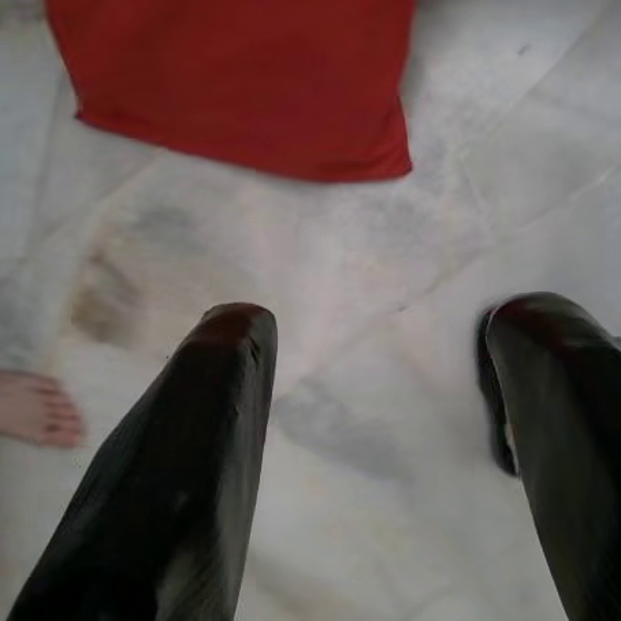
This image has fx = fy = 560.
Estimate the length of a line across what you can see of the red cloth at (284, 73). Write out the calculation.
True span ≈ 33.6 cm
Opposite edges: (70, 73), (401, 73)
Span in pixels = 401 - 70 = 331 px
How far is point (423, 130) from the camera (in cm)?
63.4
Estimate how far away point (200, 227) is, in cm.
67.6
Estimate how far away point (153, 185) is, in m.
0.680
